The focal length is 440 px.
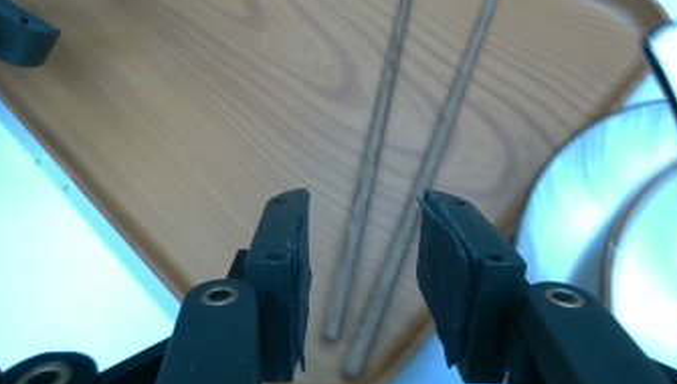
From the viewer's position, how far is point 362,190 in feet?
0.62

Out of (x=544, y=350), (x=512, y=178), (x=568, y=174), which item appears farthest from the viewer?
(x=512, y=178)

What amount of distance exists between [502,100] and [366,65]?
0.07 m

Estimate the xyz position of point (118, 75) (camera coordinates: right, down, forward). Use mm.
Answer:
(-112, -59, 223)

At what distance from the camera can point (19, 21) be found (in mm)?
161

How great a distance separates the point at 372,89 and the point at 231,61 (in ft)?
0.24

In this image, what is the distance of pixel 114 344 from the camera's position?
161mm

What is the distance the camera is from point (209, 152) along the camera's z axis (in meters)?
0.20

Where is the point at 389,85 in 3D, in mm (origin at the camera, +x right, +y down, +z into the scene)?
(24, -51, 216)

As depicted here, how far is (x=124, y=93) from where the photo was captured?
0.22m

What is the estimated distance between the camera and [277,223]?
0.09 m

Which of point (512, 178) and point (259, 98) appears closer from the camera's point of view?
point (512, 178)

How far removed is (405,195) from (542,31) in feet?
0.41

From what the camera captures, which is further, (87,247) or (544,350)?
(87,247)

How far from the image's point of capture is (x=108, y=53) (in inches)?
9.06

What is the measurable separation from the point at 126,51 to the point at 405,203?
0.17 metres

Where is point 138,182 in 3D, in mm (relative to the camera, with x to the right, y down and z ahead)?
(-89, -4, 192)

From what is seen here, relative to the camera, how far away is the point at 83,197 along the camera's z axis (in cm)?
19.1

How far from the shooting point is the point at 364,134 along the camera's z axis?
0.671 feet

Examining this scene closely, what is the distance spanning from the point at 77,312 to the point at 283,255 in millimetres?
136

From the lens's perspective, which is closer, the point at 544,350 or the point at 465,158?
the point at 544,350

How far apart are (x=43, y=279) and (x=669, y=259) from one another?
0.21 m

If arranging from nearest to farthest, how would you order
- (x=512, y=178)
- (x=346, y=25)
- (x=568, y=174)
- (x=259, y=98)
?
1. (x=568, y=174)
2. (x=512, y=178)
3. (x=259, y=98)
4. (x=346, y=25)
